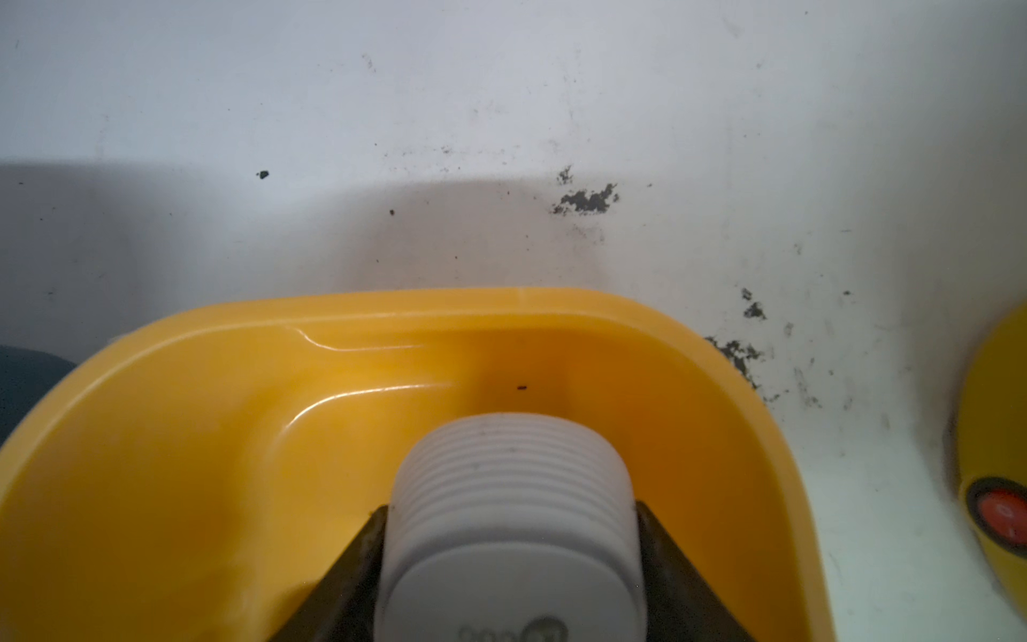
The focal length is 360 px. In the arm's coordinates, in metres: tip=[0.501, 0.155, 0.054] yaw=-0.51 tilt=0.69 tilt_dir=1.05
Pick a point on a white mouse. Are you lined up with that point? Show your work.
White mouse: at (511, 489)
Going straight down, the gripper lands at: (512, 522)
Offset right in the image ≈ -0.001 m
Offset up in the image ≈ 0.013 m
Image right, in the arm's axes = (cos(yaw), sin(yaw)) = (cos(-0.51), sin(-0.51)) = (0.873, -0.488)
Image up, in the arm's axes = (-sin(yaw), cos(yaw)) = (0.488, 0.873)
Move = offset right × image right + offset up × image up = -0.001 × (0.873, -0.488) + 0.013 × (0.488, 0.873) = (0.005, 0.012) m
Target = tip + move = (0.501, 0.155) + (0.005, 0.012) = (0.506, 0.167) m
Distance to move = √(0.005² + 0.012²) = 0.013 m
Lined up (within 0.02 m)? 0.013 < 0.02, so yes
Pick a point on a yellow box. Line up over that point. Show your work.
Yellow box: at (334, 311)
Going straight down, the gripper lands at: (512, 522)
Offset right in the image ≈ -0.039 m
Offset up in the image ≈ 0.046 m
Image right, in the arm's axes = (cos(yaw), sin(yaw)) = (cos(-0.51), sin(-0.51)) = (0.873, -0.488)
Image up, in the arm's axes = (-sin(yaw), cos(yaw)) = (0.488, 0.873)
Move = offset right × image right + offset up × image up = -0.039 × (0.873, -0.488) + 0.046 × (0.488, 0.873) = (-0.012, 0.059) m
Target = tip + move = (0.501, 0.155) + (-0.012, 0.059) = (0.489, 0.214) m
Distance to move = √((-0.012)² + 0.059²) = 0.060 m
Lined up before the move (within 0.02 m)? 0.060 ≥ 0.02, so no
